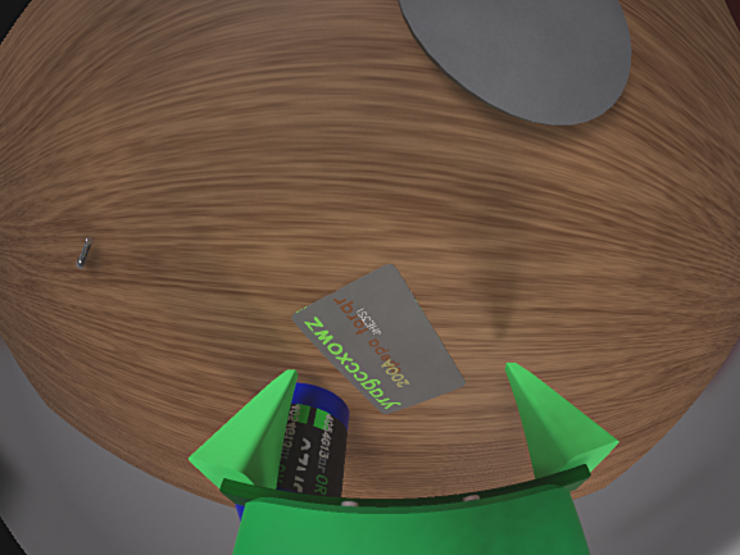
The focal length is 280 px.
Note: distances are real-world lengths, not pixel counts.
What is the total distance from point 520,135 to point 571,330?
106 millimetres

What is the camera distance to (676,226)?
8.9 centimetres

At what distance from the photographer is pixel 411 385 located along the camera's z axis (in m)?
0.143

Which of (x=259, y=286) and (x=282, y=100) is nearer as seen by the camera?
(x=282, y=100)

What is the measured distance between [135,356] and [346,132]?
212mm

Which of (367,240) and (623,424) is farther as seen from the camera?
(623,424)

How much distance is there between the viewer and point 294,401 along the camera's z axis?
13.5cm

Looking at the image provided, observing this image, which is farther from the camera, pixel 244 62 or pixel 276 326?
pixel 276 326

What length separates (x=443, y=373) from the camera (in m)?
0.138

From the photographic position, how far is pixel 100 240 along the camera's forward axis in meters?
0.111

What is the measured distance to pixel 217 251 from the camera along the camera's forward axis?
112 millimetres

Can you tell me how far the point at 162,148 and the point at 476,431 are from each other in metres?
0.245

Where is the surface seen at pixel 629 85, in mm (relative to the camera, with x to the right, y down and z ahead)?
(111, -86, 63)

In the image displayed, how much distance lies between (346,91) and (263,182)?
0.045 meters

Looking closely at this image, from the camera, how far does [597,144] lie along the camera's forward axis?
0.080 m

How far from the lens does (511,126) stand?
0.271ft

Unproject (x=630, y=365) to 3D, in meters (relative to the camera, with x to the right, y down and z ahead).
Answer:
(0.195, 0.067, 0.139)
